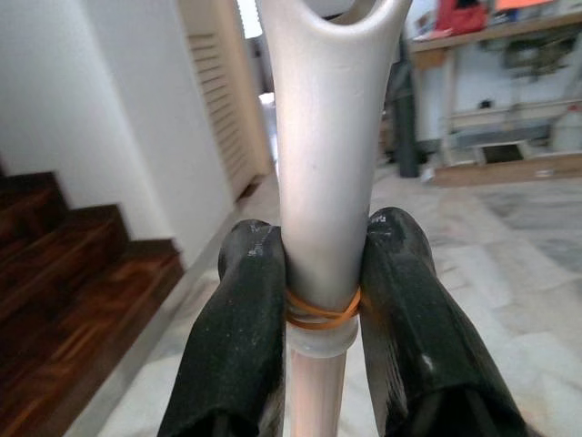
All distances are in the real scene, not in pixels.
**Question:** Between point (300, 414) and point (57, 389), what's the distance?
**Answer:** approx 1.024 m

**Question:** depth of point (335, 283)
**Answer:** Somewhere near 0.085 m.

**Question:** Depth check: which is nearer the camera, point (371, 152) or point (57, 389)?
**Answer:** Point (371, 152) is closer.

